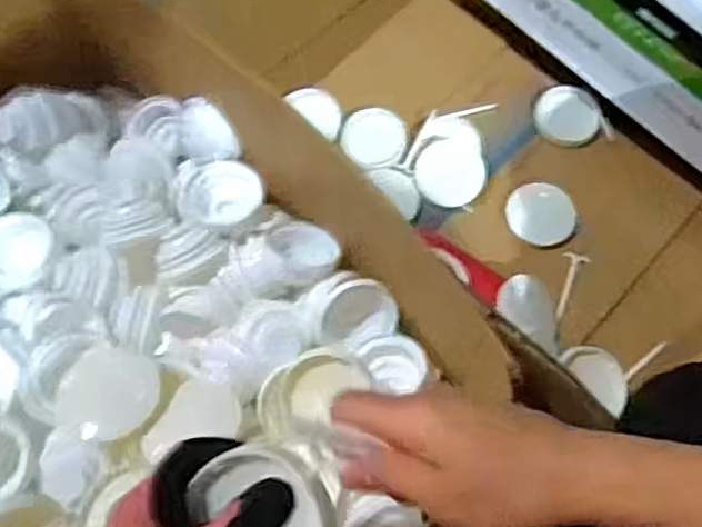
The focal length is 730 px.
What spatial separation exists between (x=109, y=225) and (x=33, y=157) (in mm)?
131

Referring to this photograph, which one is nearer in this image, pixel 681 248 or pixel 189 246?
pixel 189 246

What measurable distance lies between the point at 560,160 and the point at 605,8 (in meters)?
0.205

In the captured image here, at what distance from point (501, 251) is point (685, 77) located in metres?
0.310

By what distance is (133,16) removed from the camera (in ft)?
2.688

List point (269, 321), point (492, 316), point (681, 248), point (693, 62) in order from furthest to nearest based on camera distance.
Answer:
1. point (681, 248)
2. point (693, 62)
3. point (269, 321)
4. point (492, 316)

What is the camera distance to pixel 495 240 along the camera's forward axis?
952 millimetres

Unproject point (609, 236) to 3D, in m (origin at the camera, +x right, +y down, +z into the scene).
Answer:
(0.341, -0.037, 0.939)

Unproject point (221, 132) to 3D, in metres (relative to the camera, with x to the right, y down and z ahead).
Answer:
(-0.146, -0.150, 0.829)

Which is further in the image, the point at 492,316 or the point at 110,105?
the point at 110,105

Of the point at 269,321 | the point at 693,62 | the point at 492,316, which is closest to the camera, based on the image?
the point at 492,316

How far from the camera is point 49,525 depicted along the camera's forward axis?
634 mm

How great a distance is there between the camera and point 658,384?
494 millimetres

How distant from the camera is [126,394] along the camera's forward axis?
757 millimetres

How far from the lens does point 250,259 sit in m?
0.787

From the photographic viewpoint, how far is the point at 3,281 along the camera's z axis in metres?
0.821

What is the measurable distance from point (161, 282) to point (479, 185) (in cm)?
43.2

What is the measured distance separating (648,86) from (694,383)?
52.9cm

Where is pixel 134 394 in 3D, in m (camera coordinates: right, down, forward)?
(-0.218, 0.131, 0.762)

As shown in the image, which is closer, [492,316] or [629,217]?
[492,316]

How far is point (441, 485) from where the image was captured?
0.324 meters

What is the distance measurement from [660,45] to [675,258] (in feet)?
0.898

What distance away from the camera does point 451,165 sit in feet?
3.178
